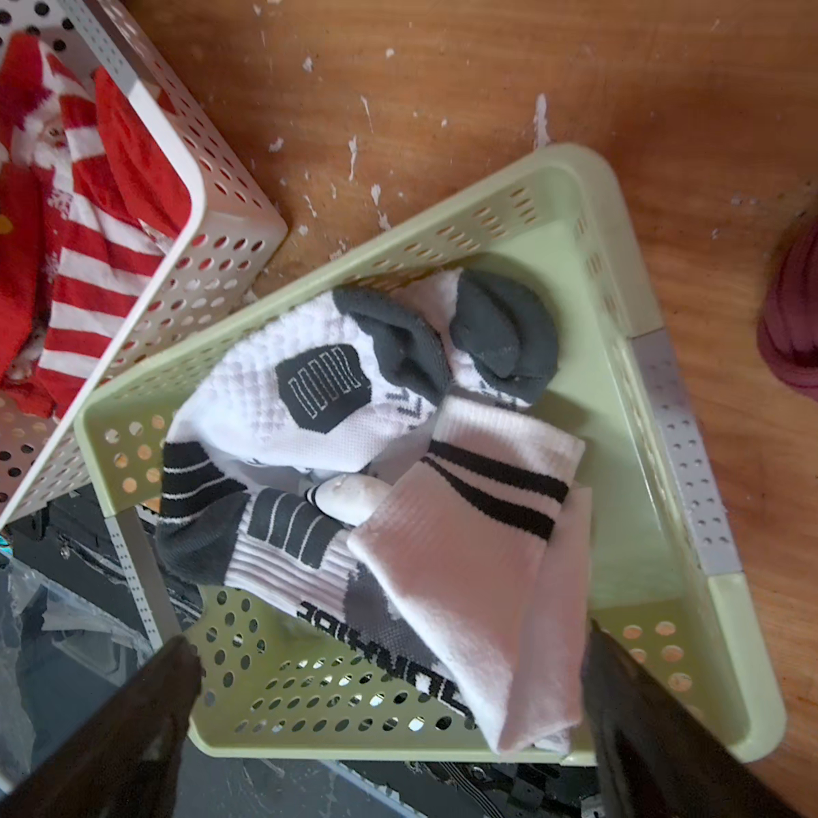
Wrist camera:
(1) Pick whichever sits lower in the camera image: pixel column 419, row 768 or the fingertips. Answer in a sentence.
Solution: Pixel column 419, row 768 is lower in the camera image.
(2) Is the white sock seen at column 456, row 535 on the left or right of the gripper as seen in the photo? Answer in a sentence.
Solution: Compared with the jaws, the white sock seen at column 456, row 535 is off to the right.
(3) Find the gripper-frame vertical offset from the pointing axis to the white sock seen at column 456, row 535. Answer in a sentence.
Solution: The up/down move of the end effector in its own frame that lines it up with the white sock seen at column 456, row 535 is 4.7 cm down.
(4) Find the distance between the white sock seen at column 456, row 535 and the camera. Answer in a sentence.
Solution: The camera depth at the white sock seen at column 456, row 535 is 19.3 cm.
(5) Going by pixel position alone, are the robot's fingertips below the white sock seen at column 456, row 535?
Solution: Yes.
